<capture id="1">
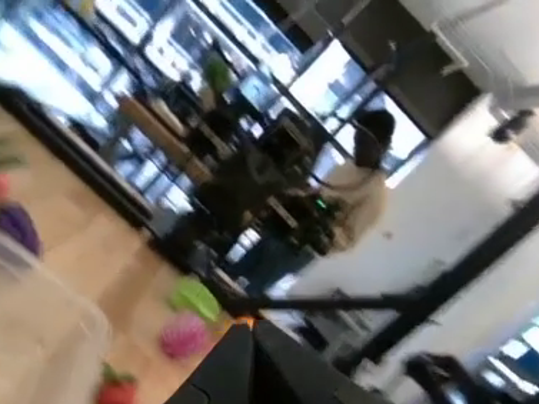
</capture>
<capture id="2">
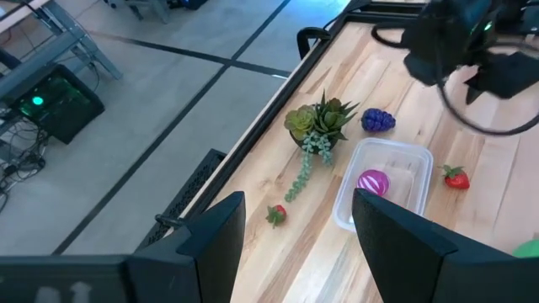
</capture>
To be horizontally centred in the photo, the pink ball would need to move left.
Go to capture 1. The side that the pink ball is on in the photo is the left.
